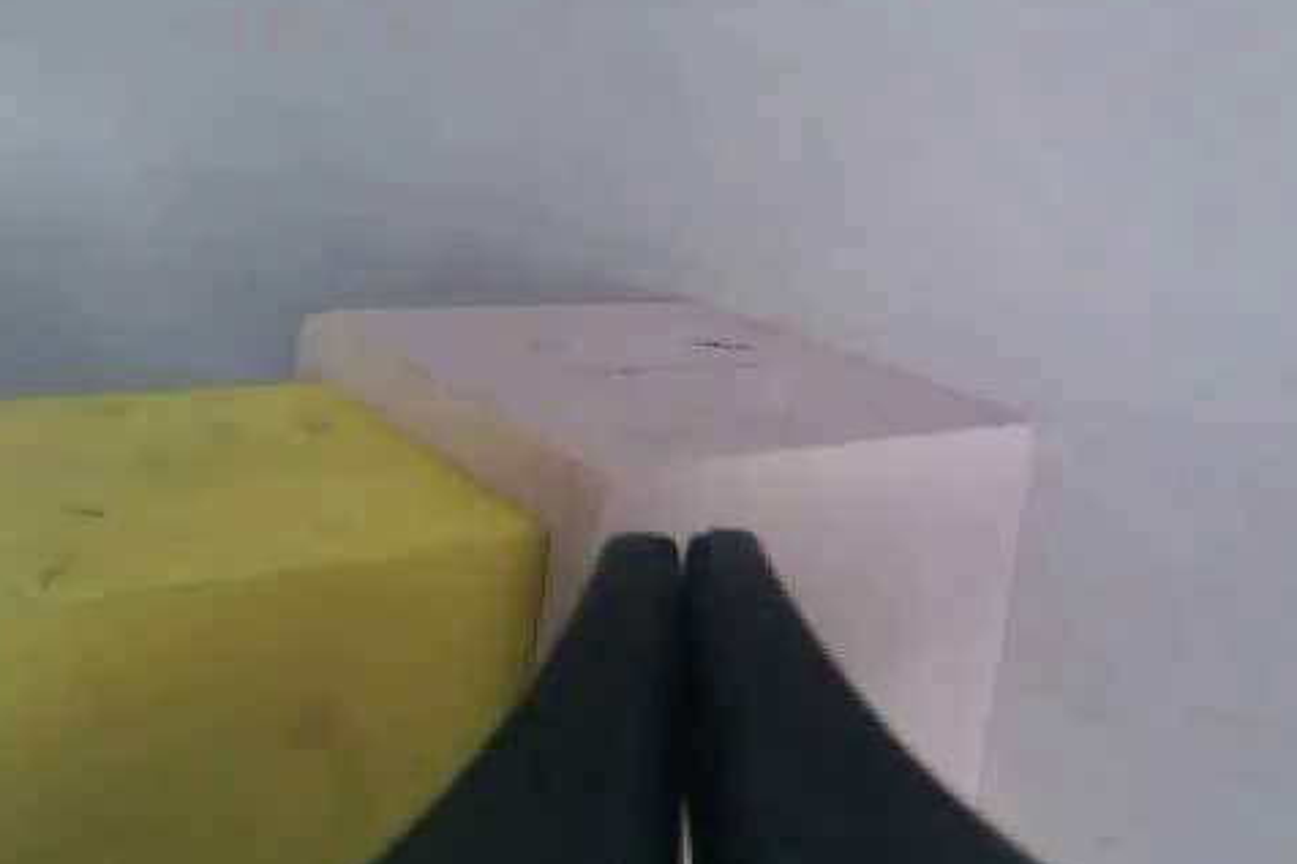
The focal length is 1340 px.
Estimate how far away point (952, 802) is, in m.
0.076
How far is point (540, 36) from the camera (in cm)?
30.2
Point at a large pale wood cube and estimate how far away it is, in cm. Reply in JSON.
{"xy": [679, 421], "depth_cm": 17.4}
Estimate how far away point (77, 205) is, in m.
0.576
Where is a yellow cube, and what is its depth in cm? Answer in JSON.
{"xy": [230, 625], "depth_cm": 13.2}
